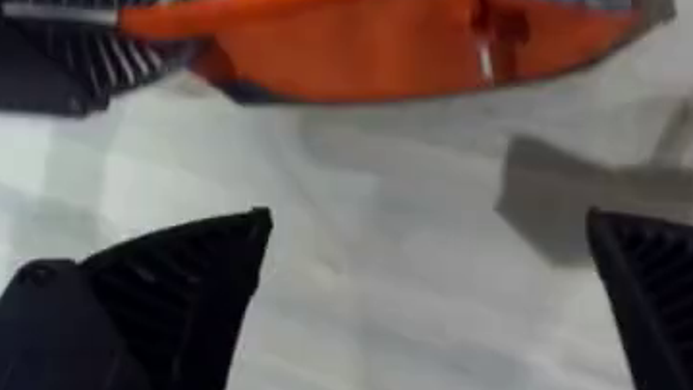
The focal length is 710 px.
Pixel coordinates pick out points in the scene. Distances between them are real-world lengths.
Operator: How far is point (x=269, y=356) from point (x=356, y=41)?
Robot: About 22.0 cm.
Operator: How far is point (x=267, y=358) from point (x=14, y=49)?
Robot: About 22.2 cm.
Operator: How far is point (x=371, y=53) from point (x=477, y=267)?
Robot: About 12.0 cm.
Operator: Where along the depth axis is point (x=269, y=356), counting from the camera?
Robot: Estimated at 43.4 cm.
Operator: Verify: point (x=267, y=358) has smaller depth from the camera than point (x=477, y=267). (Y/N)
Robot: N
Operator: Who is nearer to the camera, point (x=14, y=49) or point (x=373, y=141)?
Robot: Point (x=14, y=49) sits closer.
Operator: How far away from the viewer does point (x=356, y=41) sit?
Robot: Estimated at 29.1 cm.
